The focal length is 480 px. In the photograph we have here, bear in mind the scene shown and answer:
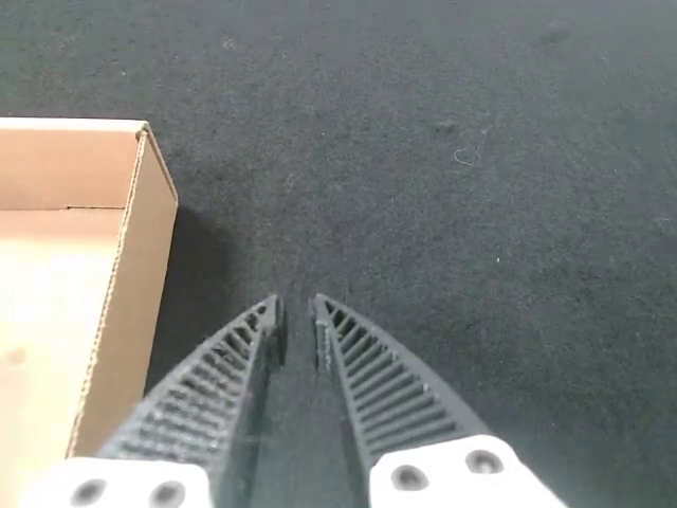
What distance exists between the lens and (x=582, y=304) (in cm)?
19.7

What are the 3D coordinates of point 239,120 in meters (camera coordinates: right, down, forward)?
(-0.049, -0.066, 0.249)

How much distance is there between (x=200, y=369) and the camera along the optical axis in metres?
0.10

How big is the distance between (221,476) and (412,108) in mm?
215

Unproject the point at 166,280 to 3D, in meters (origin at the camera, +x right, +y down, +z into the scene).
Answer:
(-0.070, 0.014, 0.202)

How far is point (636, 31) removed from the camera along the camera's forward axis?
0.944 ft

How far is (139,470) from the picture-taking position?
7.7 centimetres

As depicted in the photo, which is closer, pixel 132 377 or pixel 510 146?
pixel 132 377

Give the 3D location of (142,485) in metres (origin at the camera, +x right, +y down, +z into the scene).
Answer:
(-0.030, 0.037, 0.075)

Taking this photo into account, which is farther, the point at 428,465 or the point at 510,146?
the point at 510,146

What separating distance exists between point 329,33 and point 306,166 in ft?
0.34

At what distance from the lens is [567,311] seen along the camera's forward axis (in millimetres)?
196

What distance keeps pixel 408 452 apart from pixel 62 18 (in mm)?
326

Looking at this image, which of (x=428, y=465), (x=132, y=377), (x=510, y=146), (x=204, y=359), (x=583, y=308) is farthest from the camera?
(x=510, y=146)

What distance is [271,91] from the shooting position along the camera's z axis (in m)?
0.26

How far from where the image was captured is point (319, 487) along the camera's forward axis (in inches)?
6.42

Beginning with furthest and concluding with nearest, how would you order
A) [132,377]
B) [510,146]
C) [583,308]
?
[510,146], [583,308], [132,377]

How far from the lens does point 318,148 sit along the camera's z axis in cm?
24.0

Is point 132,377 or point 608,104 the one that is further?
point 608,104

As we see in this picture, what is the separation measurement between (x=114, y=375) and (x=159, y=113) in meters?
0.15

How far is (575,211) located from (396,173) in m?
0.08

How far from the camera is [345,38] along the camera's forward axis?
28.3cm

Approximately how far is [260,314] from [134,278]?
0.06 metres
